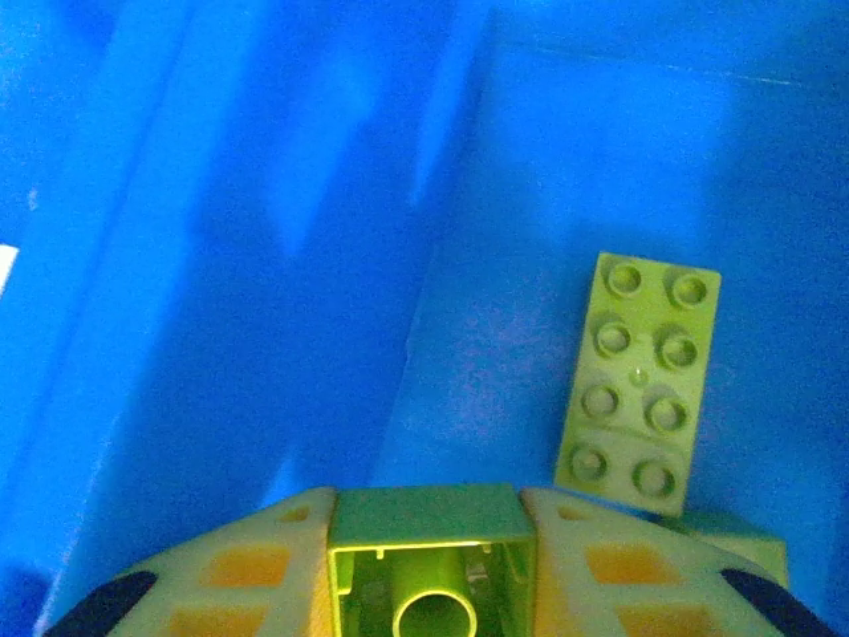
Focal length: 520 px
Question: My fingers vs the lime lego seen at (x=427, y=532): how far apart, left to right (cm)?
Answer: left by 0.1 cm

